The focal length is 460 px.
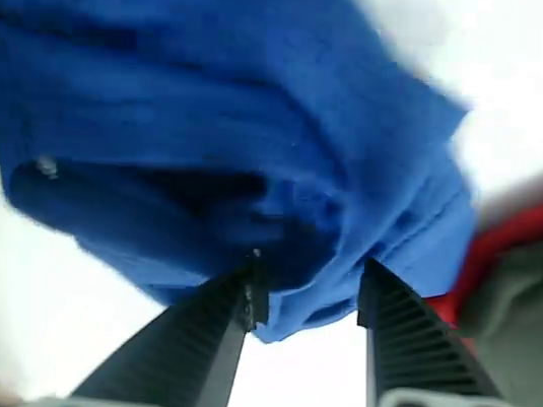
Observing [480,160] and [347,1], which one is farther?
[480,160]

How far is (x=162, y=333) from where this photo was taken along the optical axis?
0.321 ft

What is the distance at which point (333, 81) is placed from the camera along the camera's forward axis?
127 millimetres

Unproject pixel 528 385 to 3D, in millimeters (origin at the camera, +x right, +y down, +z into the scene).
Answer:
(81, 57, 144)

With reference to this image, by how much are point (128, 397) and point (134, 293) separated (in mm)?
122

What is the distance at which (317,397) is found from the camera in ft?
0.713

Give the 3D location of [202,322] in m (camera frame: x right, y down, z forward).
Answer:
(-0.015, 0.026, 0.103)

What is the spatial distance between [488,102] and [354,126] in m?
0.045

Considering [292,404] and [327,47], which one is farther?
[292,404]

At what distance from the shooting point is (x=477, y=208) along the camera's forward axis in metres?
0.158

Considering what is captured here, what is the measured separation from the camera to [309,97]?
0.128 meters

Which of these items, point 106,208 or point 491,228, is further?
point 491,228

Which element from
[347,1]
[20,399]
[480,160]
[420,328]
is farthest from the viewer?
[20,399]

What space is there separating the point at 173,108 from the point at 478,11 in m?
0.089

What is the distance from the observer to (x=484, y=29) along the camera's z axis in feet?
0.427

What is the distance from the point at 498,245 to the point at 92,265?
156 millimetres

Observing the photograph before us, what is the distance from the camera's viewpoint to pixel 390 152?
127mm

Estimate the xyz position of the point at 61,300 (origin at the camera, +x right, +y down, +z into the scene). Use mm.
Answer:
(-93, 43, 206)

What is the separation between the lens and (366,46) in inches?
4.86

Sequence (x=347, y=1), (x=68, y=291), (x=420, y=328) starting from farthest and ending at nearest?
(x=68, y=291), (x=347, y=1), (x=420, y=328)

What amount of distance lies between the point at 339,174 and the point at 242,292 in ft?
0.142

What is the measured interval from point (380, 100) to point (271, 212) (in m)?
0.045

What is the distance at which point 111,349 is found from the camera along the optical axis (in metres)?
0.218
